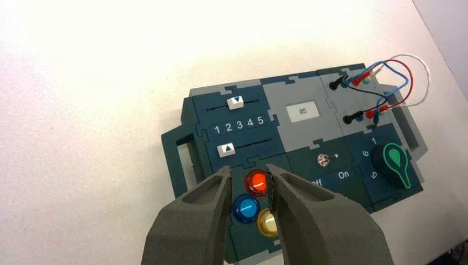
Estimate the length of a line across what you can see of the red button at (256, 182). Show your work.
True size ≈ 3.2 cm
Edges: (256, 169), (256, 196)
Apparent size = 196 - 169 = 27 px
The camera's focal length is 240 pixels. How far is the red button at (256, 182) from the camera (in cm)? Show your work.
Distance from the camera = focal length * true size / apparent size = 240 * 3.2 / 27 = 28.4 cm
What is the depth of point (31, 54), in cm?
35.6
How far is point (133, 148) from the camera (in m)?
0.351
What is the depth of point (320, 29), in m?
0.525
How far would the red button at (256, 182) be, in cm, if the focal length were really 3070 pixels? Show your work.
Distance from the camera = focal length * true size / apparent size = 3070 * 3.2 / 27 = 363.9 cm
